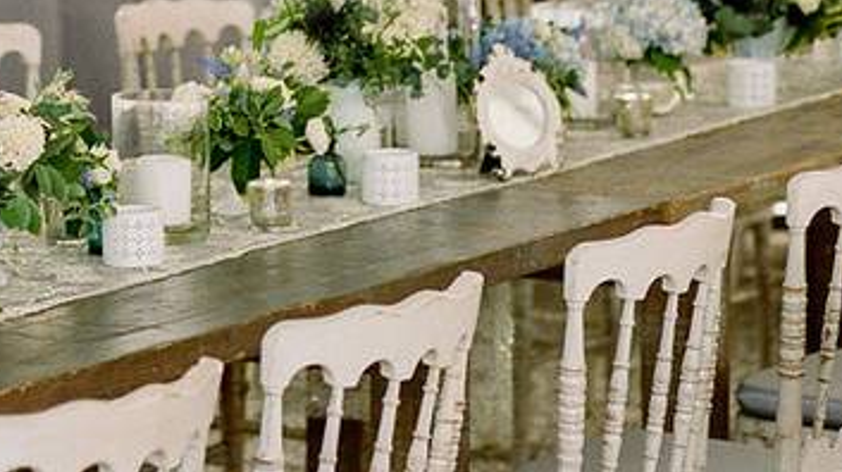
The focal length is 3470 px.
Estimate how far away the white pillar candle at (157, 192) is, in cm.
438.7
